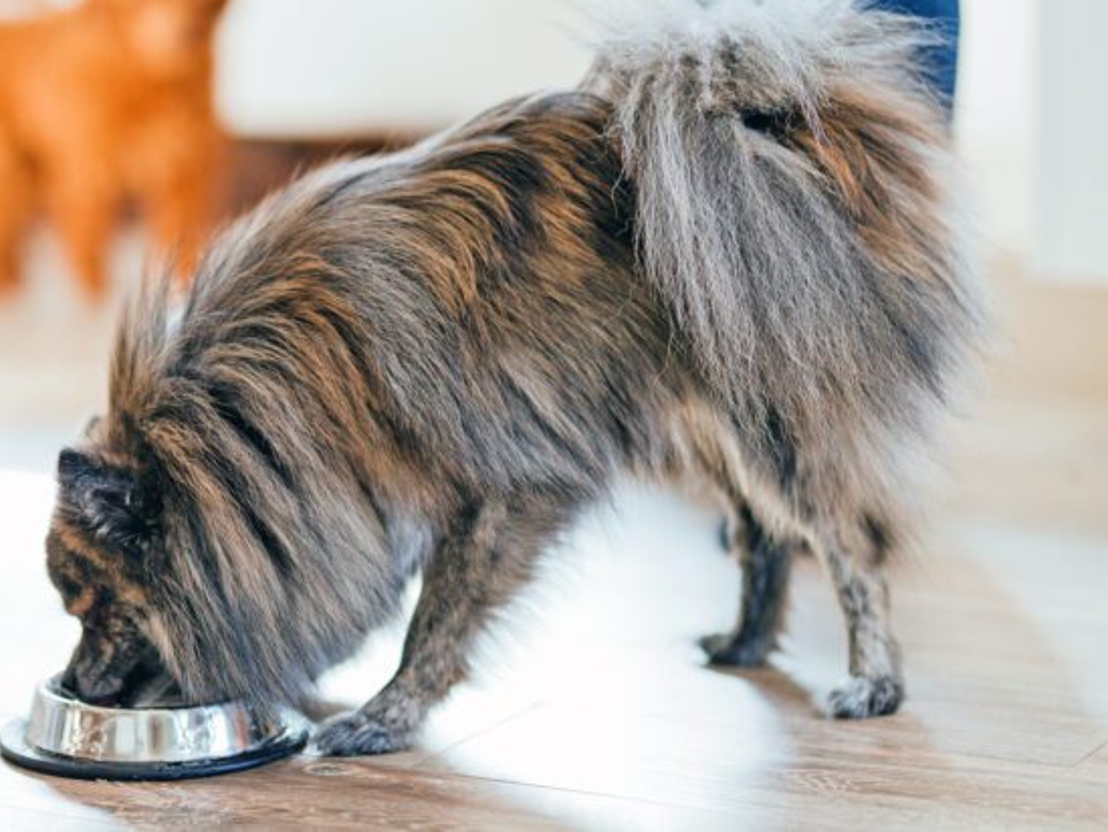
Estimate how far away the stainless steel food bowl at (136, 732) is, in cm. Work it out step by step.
Edge pixels: (18, 717), (287, 757)
Real size ≈ 28.3 cm
Size in the image = √((287 - 18)² + (757 - 717)²) = 272 px
Focal length ≈ 2030 px
Distance from the camera = focal length × real size / size in the image = 2030 × 28.3 / 272 = 211.2 cm
